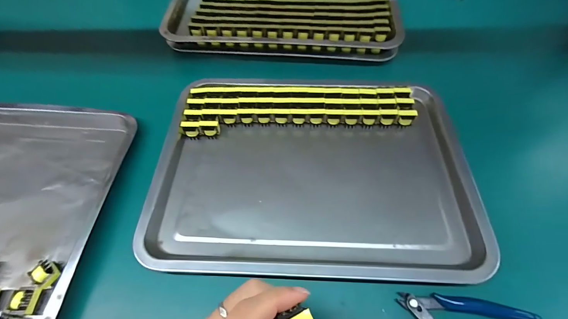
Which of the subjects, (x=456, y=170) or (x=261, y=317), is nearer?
(x=261, y=317)

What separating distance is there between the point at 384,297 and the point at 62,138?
46.5cm

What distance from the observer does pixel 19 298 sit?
0.880 feet

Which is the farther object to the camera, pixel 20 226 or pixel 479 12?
pixel 479 12

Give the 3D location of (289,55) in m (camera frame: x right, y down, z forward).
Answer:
(0.010, -0.186, 0.494)

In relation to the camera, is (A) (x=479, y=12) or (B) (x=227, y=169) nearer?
(B) (x=227, y=169)

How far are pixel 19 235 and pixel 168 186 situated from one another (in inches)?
6.86

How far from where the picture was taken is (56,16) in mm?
740

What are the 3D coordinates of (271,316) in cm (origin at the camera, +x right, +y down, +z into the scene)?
(-0.8, 9.9, 17.5)

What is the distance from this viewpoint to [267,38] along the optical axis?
44.9 centimetres

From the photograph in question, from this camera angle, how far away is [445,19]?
58.6 centimetres

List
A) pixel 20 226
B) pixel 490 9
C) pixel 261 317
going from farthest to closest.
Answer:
1. pixel 490 9
2. pixel 20 226
3. pixel 261 317

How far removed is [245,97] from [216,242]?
20.4cm

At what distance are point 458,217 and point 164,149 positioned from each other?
36.6 cm

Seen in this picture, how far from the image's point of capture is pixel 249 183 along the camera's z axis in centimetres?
35.3

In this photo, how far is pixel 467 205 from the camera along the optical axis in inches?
12.21

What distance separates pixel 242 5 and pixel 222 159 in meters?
0.285

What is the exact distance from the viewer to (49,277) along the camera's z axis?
285 mm

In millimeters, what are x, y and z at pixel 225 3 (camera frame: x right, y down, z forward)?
(-101, -269, 476)

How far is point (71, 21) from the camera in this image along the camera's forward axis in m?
0.780

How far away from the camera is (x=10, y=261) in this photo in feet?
1.016

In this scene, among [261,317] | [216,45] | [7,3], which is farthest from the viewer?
[7,3]

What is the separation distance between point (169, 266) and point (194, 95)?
0.781ft
